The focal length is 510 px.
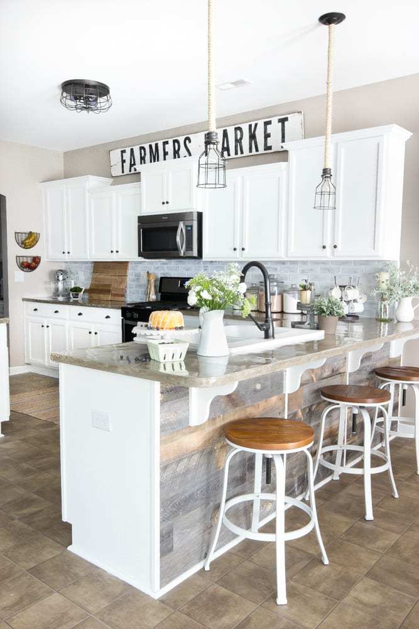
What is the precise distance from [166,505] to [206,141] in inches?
62.6

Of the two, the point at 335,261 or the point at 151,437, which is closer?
the point at 151,437

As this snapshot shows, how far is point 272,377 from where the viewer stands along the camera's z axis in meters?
2.65

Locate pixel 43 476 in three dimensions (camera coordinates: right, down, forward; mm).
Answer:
(-1071, 1040, 3289)

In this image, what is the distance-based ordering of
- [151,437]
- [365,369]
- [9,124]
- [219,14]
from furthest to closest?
[9,124] > [365,369] > [219,14] > [151,437]

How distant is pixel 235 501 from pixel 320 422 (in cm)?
101

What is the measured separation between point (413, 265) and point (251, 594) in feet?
9.30

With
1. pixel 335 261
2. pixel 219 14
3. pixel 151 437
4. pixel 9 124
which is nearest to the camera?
pixel 151 437

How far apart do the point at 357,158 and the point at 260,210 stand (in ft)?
3.13

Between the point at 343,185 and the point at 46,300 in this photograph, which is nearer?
the point at 343,185

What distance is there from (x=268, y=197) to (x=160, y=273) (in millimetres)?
1810

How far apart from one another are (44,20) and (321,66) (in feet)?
6.43

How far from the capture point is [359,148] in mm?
3850

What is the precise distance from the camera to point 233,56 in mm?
3594

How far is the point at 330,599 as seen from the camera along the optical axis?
6.86 ft

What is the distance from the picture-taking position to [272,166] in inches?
172

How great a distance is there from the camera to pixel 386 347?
3971 millimetres

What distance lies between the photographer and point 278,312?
4.51 meters

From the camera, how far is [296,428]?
226cm

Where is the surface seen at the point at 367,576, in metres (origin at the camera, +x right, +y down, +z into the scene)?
(0.70, 1.16, 2.26)

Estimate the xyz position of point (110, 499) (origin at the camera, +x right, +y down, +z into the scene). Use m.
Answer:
(-0.43, 0.81, 2.24)

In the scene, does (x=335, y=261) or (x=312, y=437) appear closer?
(x=312, y=437)

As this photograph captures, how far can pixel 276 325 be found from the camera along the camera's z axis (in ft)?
11.3
